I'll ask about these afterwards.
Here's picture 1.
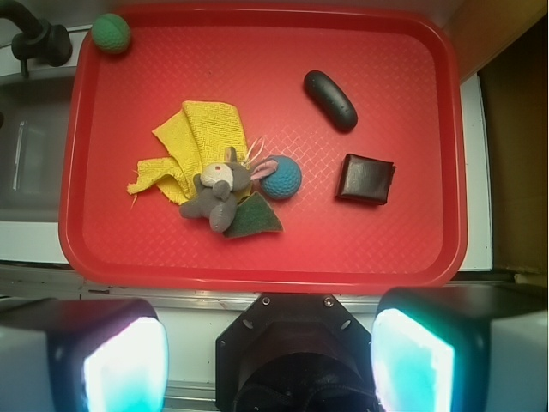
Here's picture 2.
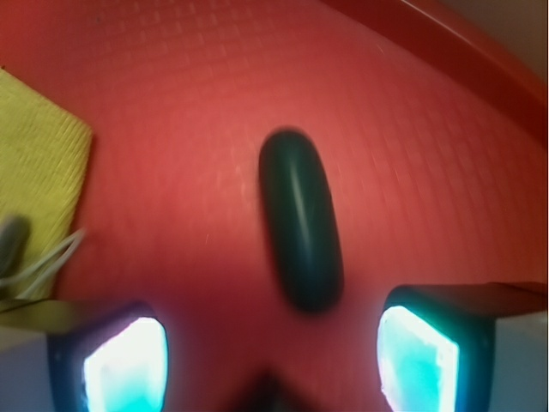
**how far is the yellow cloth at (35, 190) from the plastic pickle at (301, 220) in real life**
103 mm

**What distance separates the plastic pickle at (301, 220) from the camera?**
98 mm

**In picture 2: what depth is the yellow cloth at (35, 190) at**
104 mm

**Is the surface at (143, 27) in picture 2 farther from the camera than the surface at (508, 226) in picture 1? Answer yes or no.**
no

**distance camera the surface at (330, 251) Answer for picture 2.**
99 mm

